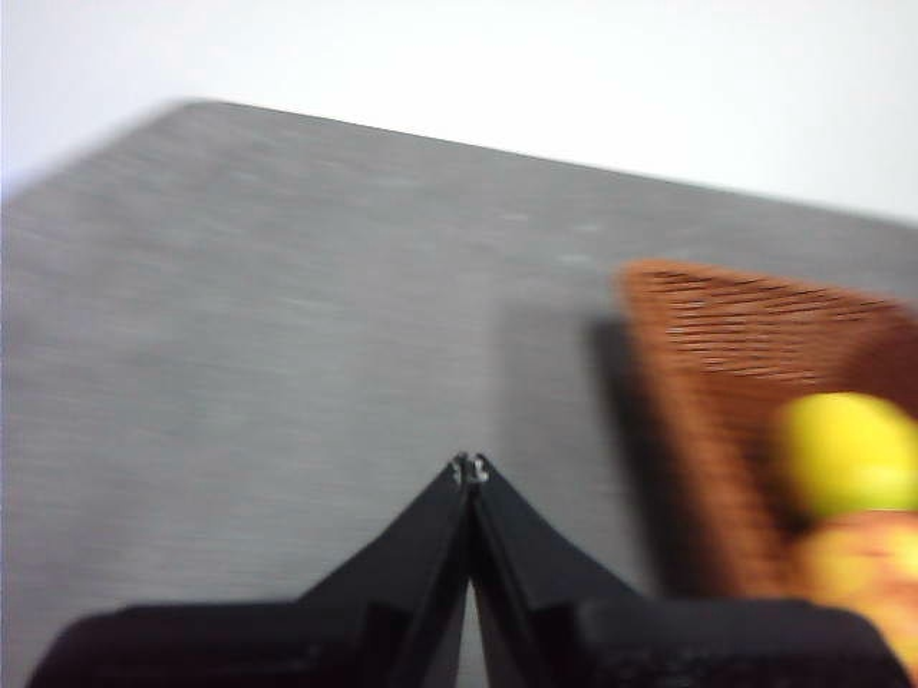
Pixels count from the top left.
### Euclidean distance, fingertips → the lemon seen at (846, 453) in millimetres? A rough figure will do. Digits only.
206

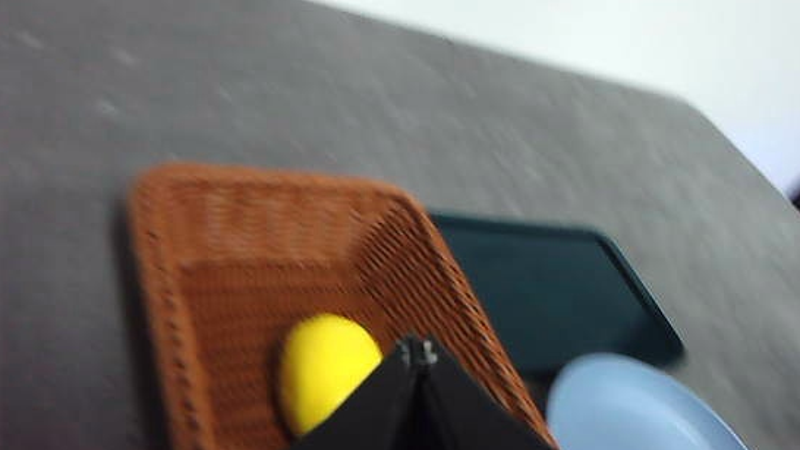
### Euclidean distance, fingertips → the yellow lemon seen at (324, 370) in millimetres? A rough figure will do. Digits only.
209

